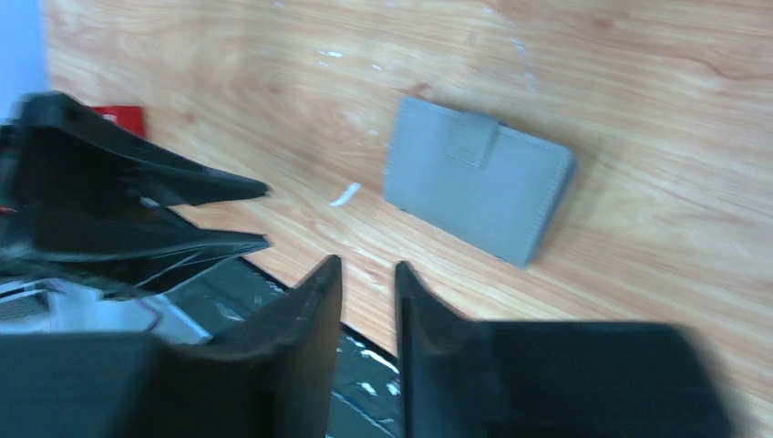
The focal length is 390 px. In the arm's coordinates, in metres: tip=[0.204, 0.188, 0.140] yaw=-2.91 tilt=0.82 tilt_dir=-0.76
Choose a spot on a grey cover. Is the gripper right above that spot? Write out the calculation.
Grey cover: pixel (476, 177)
Where the gripper would land: (461, 214)
Offset right in the image ≈ 0.008 m
Offset up in the image ≈ 0.023 m
Image right, in the arm's axes = (cos(yaw), sin(yaw)) = (cos(-2.91), sin(-2.91)) = (-0.973, -0.230)
Image up, in the arm's axes = (-sin(yaw), cos(yaw)) = (0.230, -0.973)
Move = offset right × image right + offset up × image up = 0.008 × (-0.973, -0.230) + 0.023 × (0.230, -0.973) = (-0.002, -0.024) m
New position = tip + move = (0.204, 0.188) + (-0.002, -0.024) = (0.202, 0.164) m
Distance to move = √((-0.002)² + (-0.024)²) = 0.024 m
Lined up (within 0.02 m)? 0.024 ≥ 0.02, so no
